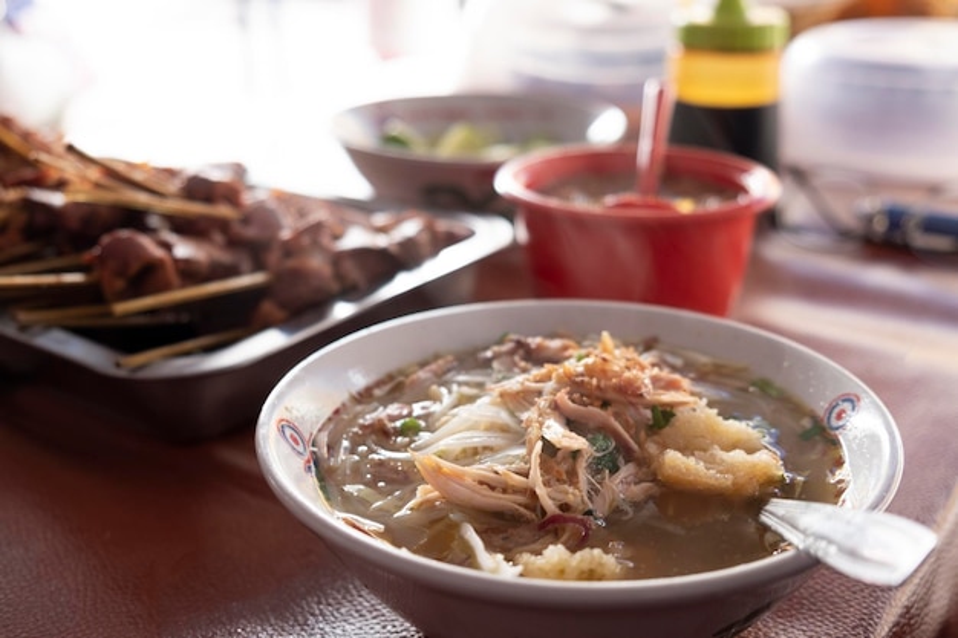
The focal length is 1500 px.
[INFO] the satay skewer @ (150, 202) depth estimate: 646 millimetres
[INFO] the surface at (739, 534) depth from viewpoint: 460 millimetres
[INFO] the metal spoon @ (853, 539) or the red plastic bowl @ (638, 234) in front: the metal spoon
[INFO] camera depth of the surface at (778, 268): 773 millimetres
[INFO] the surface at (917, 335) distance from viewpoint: 690 millimetres
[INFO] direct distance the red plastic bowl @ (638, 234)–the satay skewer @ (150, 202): 210 millimetres
